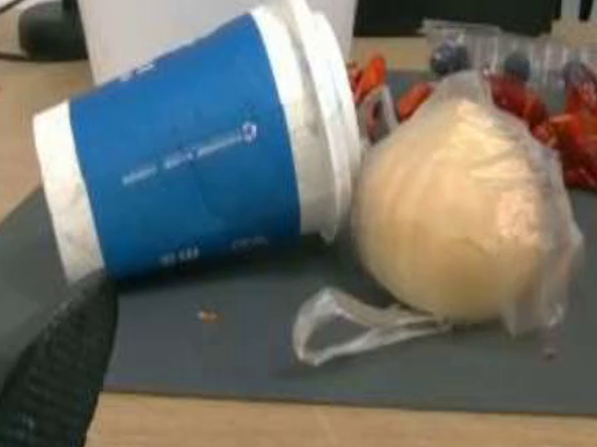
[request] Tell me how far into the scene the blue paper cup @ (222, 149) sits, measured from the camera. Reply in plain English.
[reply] Looks like 26.6 cm.
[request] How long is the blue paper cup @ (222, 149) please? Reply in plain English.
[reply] I make the blue paper cup @ (222, 149) about 12.5 cm.
